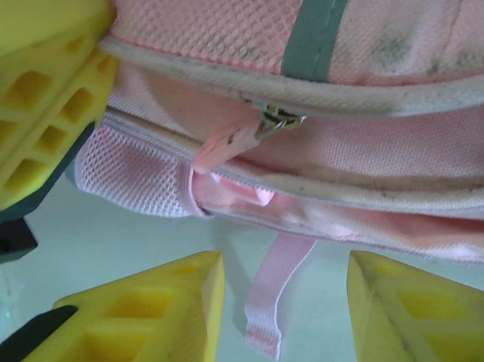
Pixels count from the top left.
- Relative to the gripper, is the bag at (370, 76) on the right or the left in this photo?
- Right
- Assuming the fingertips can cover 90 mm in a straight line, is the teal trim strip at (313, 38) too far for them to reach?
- Nope
